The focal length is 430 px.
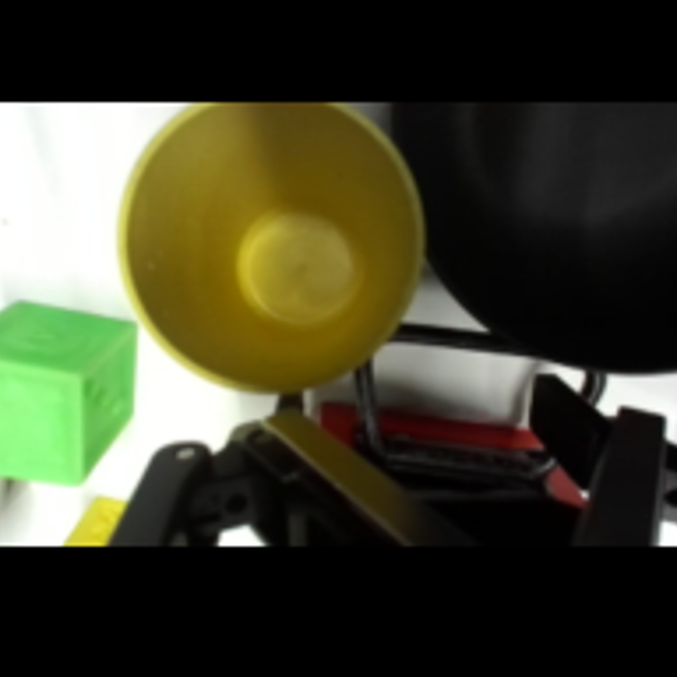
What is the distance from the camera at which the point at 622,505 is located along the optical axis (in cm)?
7.7

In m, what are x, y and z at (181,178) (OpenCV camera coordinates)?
(-0.049, -0.051, 0.132)

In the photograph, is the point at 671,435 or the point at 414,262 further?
the point at 671,435

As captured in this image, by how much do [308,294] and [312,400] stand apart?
6.1 cm

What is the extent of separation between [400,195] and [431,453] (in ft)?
0.372

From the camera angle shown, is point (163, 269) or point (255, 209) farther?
point (255, 209)

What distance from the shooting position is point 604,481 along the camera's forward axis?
8.3 cm

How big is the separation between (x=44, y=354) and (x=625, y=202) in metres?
0.254

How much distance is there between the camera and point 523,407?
23.0 cm

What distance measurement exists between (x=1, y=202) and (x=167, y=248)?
106mm

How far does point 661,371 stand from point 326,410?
136 mm

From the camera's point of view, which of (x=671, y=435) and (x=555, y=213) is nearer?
(x=555, y=213)

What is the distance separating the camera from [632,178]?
0.609 ft

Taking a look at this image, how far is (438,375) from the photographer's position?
22.3cm

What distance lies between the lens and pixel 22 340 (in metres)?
0.174

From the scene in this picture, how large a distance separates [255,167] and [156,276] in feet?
0.169

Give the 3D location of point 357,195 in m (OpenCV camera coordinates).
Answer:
(0.007, -0.052, 0.154)

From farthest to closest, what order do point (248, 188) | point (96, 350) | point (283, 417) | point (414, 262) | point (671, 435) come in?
point (671, 435) > point (96, 350) > point (248, 188) > point (414, 262) > point (283, 417)

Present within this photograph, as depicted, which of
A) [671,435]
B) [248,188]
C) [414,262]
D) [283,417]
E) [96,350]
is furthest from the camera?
[671,435]

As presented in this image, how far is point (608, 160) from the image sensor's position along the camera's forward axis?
18.3 centimetres

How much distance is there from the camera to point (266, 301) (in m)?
0.197

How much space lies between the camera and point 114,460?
0.240 meters

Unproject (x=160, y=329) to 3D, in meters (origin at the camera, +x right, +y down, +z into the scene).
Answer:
(-0.056, -0.003, 0.134)
